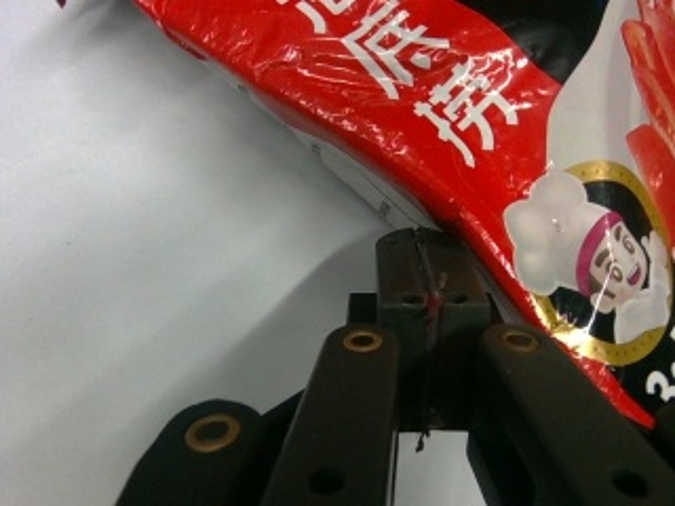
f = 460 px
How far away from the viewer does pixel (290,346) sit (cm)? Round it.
11 cm
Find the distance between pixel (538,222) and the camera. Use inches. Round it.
3 in
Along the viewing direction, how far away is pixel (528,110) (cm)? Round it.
9 cm
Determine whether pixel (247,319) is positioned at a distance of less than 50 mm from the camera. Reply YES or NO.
NO
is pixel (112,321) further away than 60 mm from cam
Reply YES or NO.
YES
